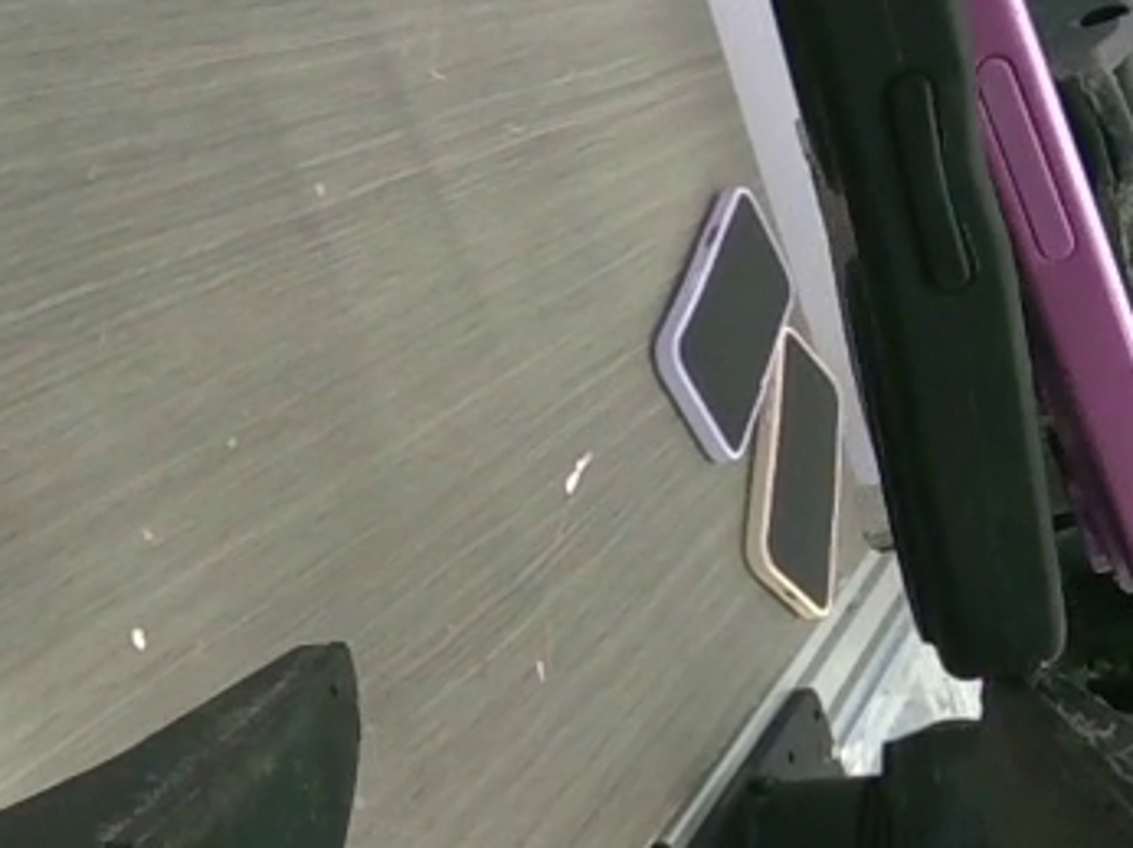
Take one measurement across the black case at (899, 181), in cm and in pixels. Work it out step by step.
True size: about 1.3 cm
Endpoints: (827, 199), (983, 161)
Apparent size = sqrt((983 - 827)^2 + (199 - 161)^2) = 161 px
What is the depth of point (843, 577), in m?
0.810
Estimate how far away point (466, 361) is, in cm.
53.6
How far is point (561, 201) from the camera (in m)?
0.615
